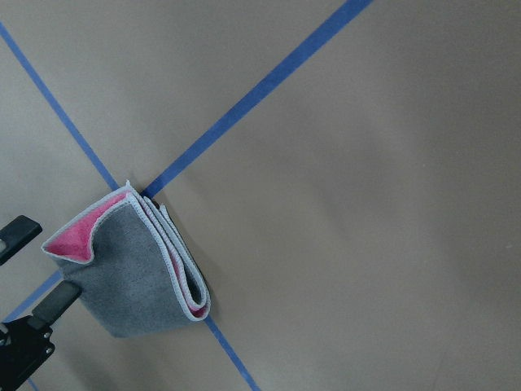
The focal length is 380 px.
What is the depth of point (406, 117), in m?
0.221
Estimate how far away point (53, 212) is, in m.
0.397
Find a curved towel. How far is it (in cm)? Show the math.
Location: (124, 250)
Edges: (88, 207), (175, 327)
Size in pixels = √((175 − 88)² + (327 − 207)²) = 148 px
Physical size ≈ 13.4 cm
Depth = focal length × physical size ÷ size in pixels = 380 × 13.4 ÷ 148 = 34.4 cm
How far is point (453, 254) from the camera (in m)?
0.234
